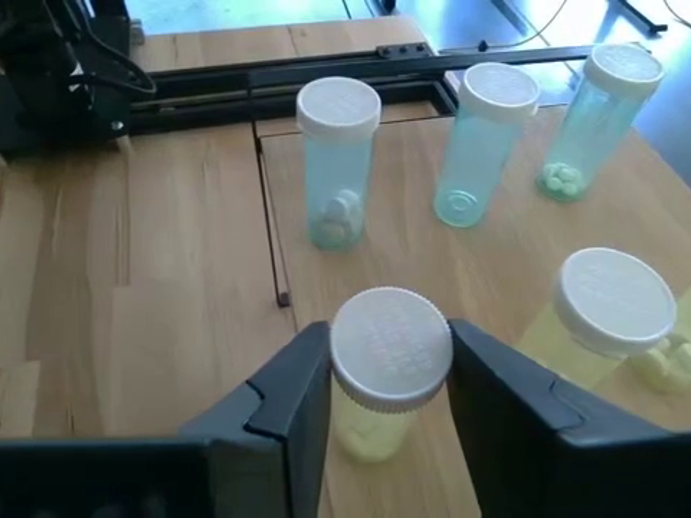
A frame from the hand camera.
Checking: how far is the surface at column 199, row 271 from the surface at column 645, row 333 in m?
0.31 m.
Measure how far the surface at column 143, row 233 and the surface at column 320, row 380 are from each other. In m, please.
0.34 m.
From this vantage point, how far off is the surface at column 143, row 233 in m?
0.37 m.
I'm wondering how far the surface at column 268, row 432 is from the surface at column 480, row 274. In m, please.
0.15 m.
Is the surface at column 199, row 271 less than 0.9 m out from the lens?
Yes.
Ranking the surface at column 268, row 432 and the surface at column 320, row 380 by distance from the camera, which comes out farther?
The surface at column 320, row 380.
